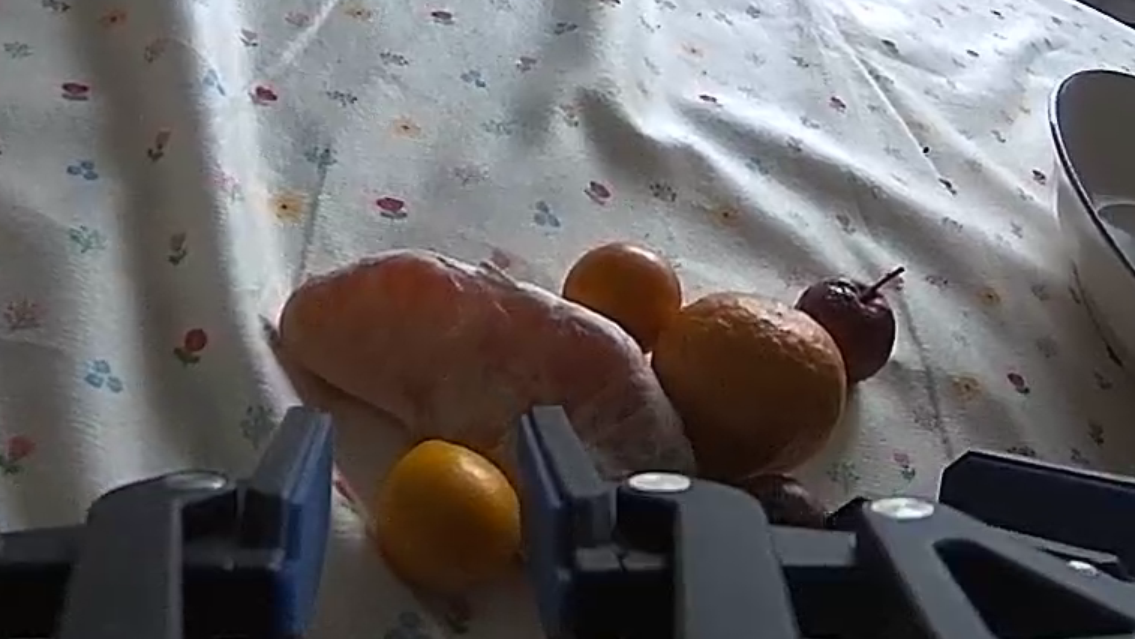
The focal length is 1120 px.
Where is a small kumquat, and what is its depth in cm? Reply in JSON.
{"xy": [449, 513], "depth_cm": 17.3}
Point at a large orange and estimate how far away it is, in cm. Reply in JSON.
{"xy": [750, 383], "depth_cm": 20.1}
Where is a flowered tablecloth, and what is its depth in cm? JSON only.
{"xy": [83, 8], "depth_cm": 27.9}
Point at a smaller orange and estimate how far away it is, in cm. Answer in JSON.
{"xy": [622, 291], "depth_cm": 22.6}
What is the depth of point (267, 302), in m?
0.21
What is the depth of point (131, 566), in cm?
8.3
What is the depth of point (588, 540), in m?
0.10
